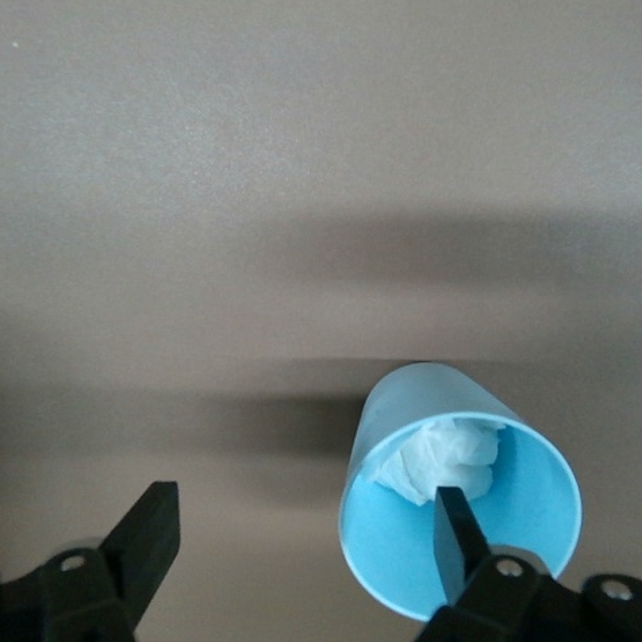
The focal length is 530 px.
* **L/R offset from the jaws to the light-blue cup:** right by 80 mm
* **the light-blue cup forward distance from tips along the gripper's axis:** 25 mm
